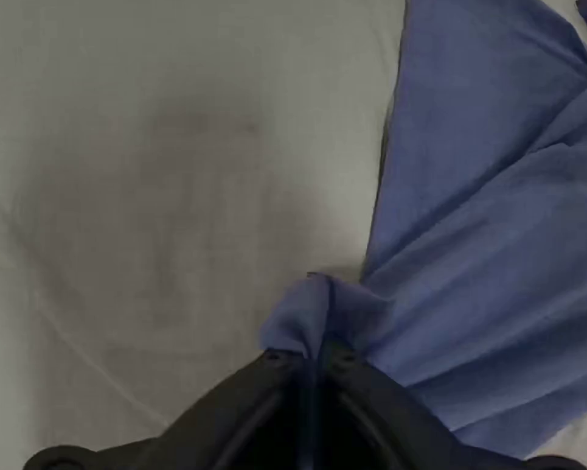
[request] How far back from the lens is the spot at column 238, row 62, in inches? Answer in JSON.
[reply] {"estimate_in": 6.1}
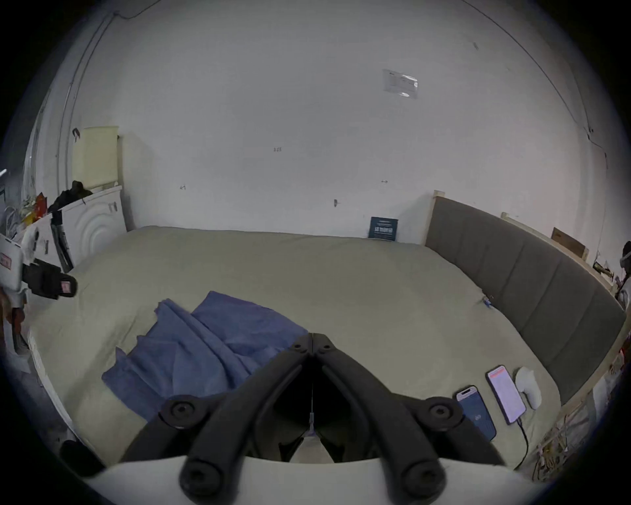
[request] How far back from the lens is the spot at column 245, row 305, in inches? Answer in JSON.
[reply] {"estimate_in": 17.9}
